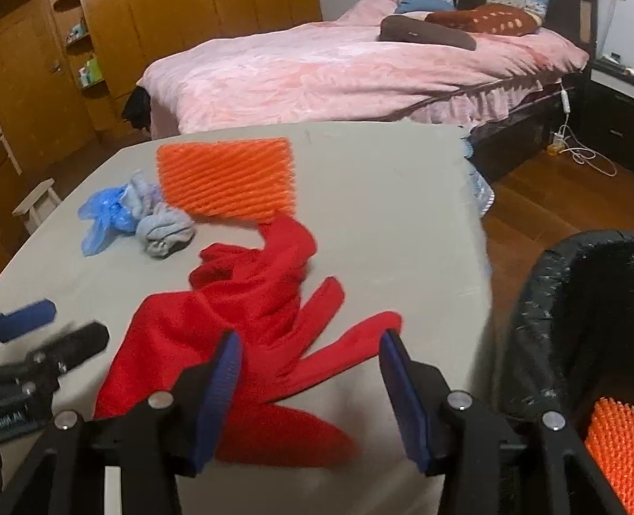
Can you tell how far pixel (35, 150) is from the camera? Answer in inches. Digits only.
93.4
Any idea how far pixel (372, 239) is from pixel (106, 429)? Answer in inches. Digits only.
8.4
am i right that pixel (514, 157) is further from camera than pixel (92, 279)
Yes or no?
Yes
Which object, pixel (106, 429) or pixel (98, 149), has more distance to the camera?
pixel (98, 149)
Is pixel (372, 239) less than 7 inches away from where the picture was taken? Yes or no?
No
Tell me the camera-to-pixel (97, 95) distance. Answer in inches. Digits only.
92.7
